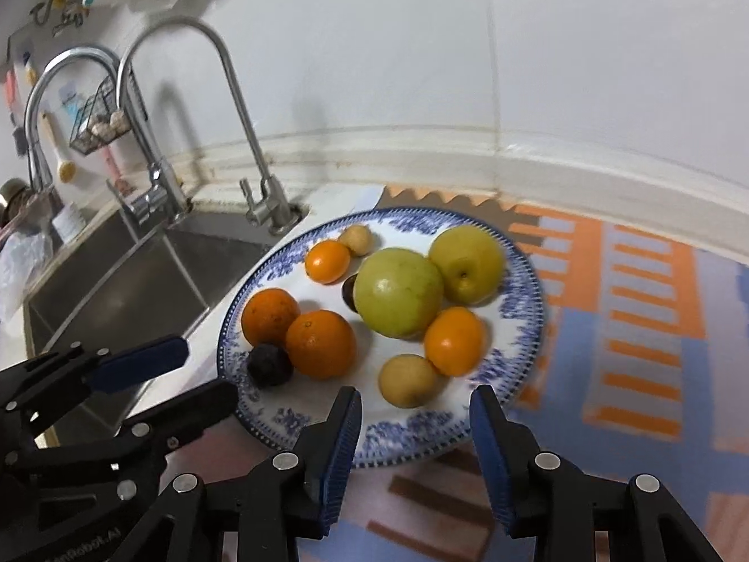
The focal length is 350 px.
Operator: Smaller in real life: the large fruit located at (399, 288) or the dark fruit located at (270, 367)?
Robot: The dark fruit
Operator: Is the width of the speckled yellow fruit located at (408, 378) larger than 1.5 cm?
Robot: Yes
Operator: vertically in the picture, does the speckled yellow fruit located at (408, 378) go down or up to reach the large fruit located at (399, 288)?
Robot: Up
Operator: In terms of the image's left and right, which way does the dark fruit located at (270, 367) go to reach the speckled yellow fruit located at (408, 378)?
Robot: Right
